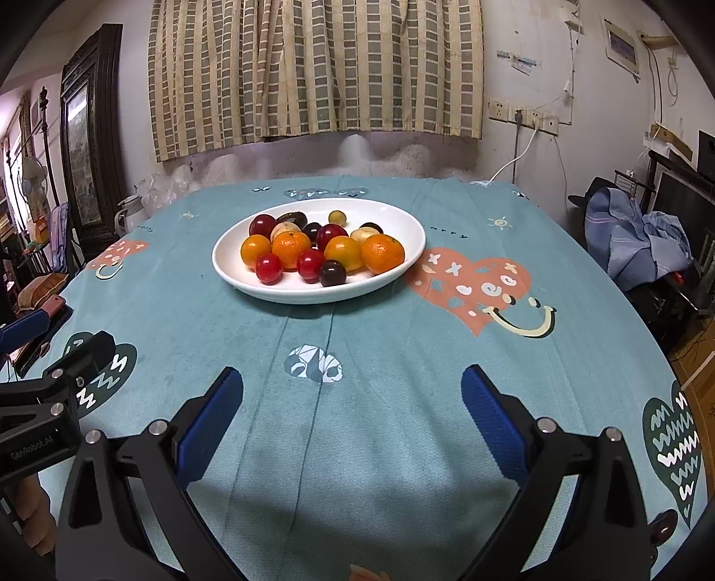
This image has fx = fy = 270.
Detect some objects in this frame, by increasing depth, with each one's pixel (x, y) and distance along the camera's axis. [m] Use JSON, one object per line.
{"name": "blue cloth", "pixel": [352, 438], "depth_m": 0.154}
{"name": "orange tangerine", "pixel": [381, 253], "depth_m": 0.263}
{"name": "orange tangerine", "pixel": [288, 246], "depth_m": 0.286}
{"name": "white oval plate", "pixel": [396, 222], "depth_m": 0.365}
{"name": "white pitcher", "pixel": [132, 213], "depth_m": 0.771}
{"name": "clear plastic bag", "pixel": [156, 192], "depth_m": 0.901}

